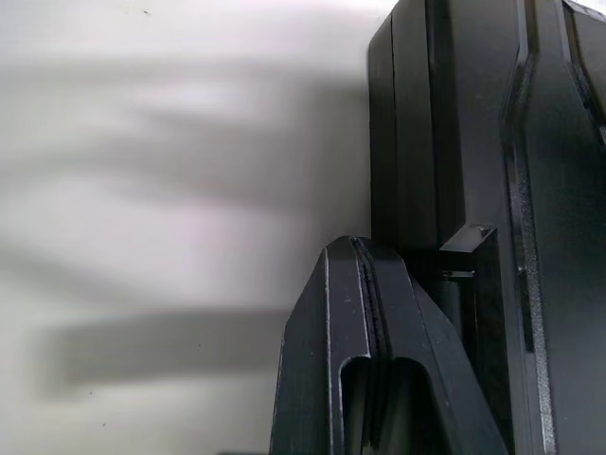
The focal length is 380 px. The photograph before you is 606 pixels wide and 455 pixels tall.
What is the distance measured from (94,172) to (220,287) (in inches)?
1.66

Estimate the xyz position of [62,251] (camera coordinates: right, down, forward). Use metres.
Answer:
(-0.055, 0.006, 0.086)

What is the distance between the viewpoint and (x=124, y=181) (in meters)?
0.09

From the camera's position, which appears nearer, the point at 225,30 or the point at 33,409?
the point at 33,409

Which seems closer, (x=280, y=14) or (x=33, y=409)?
(x=33, y=409)

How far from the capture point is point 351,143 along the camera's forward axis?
11.4cm

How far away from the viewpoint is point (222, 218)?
0.10 meters

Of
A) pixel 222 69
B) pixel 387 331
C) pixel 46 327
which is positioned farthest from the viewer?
pixel 222 69

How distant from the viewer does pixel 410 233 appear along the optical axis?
8.5 centimetres

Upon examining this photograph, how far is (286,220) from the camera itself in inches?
4.02

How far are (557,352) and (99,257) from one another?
101 millimetres

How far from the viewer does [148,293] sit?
8.8cm

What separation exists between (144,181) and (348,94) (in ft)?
0.22

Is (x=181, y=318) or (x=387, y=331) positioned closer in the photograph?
(x=387, y=331)

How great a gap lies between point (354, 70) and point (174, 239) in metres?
0.08

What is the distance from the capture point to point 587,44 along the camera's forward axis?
0.10 metres

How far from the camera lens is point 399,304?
66mm

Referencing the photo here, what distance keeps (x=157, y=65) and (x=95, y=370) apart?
79 mm

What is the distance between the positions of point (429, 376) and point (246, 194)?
6.4cm

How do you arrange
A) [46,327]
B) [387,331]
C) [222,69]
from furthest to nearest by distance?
[222,69], [46,327], [387,331]

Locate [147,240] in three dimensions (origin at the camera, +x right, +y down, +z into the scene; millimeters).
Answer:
(-37, 3, 91)

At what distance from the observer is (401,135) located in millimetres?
95

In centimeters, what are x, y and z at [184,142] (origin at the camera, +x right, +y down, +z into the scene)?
(-3.0, -2.2, 9.9)
